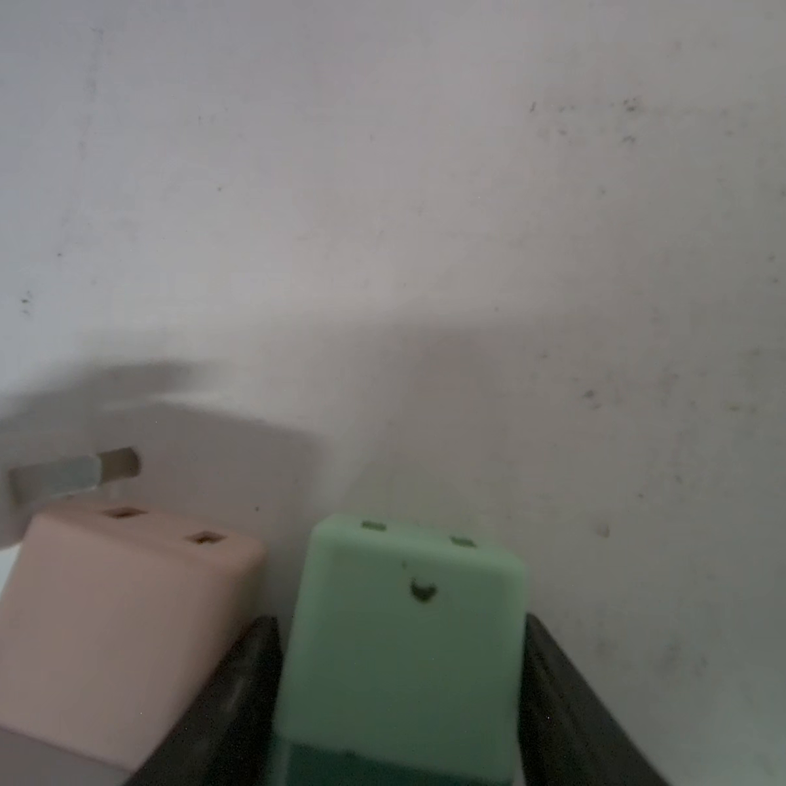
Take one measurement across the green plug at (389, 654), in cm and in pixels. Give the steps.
Actual size ≈ 4.0 cm
Endpoints: (288, 649), (522, 661)
Apparent size = sqrt((522 - 288)^2 + (661 - 649)^2) = 234 px
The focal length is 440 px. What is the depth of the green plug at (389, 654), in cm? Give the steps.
Distance = focal length * actual size / apparent size = 440 * 4.0 / 234 = 7.5 cm
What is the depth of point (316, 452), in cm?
10.1
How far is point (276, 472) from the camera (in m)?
0.100
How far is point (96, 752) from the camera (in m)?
0.072
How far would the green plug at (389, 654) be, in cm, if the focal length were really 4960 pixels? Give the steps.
Distance = focal length * actual size / apparent size = 4960 * 4.0 / 234 = 84.8 cm
